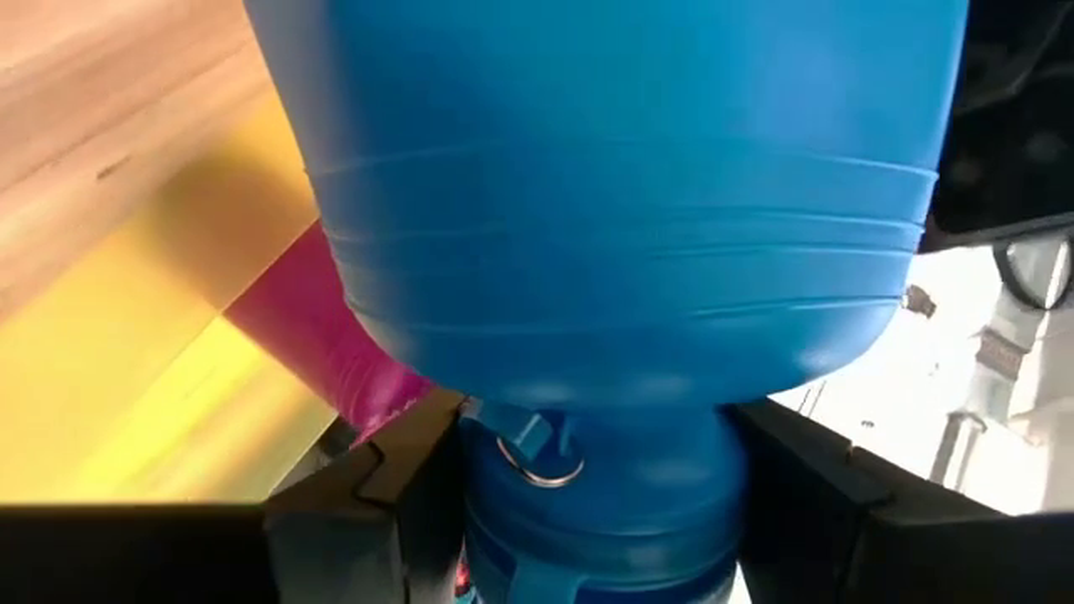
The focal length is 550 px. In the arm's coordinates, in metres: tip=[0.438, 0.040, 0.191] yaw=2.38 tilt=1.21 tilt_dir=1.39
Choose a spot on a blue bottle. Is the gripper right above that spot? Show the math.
Blue bottle: pixel (625, 177)
Where the gripper would land: above the image
Error right in the image ≈ 0.012 m
Error up in the image ≈ 0.058 m, ignoring height (the point only appears below the landing spot because of the viewpoint)
Image right, in the arm's axes = (cos(yaw), sin(yaw)) = (cos(2.38), sin(2.38)) = (-0.724, 0.690)
Image up, in the arm's axes = (-sin(yaw), cos(yaw)) = (-0.690, -0.724)
Move = error right * image right + error up * image up = 0.012 * (-0.724, 0.690) + 0.058 * (-0.690, -0.724) = (-0.049, -0.034) m
New position = tip + move = (0.438, 0.040) + (-0.049, -0.034) = (0.389, 0.006) m
Distance to move = sqrt((-0.049)^2 + (-0.034)^2) = 0.060 m
Lined up (within 0.02 m)? 0.060 >= 0.02, so no
